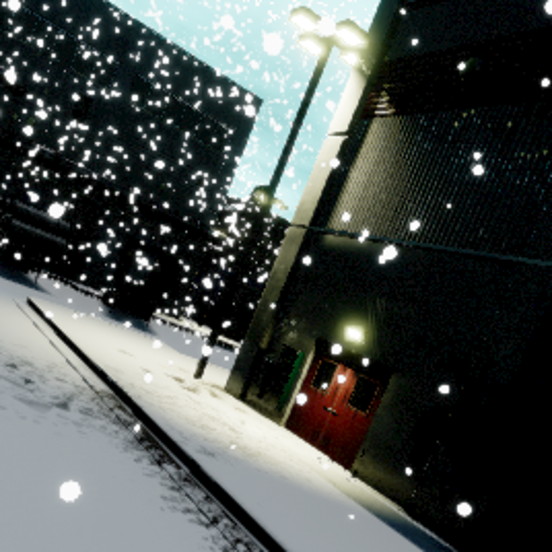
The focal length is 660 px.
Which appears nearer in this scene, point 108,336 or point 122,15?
point 108,336

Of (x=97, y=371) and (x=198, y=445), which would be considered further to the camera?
(x=97, y=371)

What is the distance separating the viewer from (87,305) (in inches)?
1210

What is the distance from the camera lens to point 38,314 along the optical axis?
1990 cm

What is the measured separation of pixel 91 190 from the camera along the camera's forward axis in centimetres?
4076

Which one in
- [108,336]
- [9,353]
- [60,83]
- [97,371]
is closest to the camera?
[9,353]

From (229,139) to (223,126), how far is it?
8.00 ft

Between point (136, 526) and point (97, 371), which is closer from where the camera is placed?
point (136, 526)

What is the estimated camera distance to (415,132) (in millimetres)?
16115

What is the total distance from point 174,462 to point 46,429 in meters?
1.90

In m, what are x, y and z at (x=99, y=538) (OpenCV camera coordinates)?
(-1.70, 2.52, 5.92)

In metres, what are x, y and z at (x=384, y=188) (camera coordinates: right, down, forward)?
(2.51, -1.87, 16.25)

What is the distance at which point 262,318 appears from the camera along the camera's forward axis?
18113mm

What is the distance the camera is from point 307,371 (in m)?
16.1

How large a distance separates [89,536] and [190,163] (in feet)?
128

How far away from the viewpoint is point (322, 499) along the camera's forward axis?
10.0m

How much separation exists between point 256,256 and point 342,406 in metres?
44.4

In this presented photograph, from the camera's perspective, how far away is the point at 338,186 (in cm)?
1787

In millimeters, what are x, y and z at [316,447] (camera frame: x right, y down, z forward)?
(935, 3976, 14706)

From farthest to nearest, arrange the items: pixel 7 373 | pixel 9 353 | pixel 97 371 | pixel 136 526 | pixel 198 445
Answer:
pixel 97 371
pixel 9 353
pixel 7 373
pixel 198 445
pixel 136 526

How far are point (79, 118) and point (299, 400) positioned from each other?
34313mm

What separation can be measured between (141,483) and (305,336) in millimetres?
8827

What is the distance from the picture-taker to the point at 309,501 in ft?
31.4
